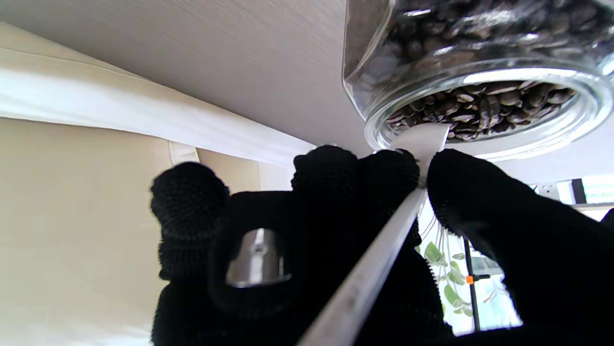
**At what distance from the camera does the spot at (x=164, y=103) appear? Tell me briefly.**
Somewhere near 0.315 meters.

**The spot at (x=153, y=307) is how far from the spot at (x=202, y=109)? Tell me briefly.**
My estimate is 0.234 meters.

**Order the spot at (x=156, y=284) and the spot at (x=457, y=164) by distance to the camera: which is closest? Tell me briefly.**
The nearer one is the spot at (x=457, y=164).

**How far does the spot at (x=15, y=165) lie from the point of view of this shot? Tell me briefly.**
The camera is 0.228 meters from the spot at (x=15, y=165).

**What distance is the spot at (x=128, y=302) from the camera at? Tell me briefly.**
I'd estimate 0.253 meters.

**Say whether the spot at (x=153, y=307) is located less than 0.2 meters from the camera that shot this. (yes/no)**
No.

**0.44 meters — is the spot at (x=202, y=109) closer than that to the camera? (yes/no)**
Yes.

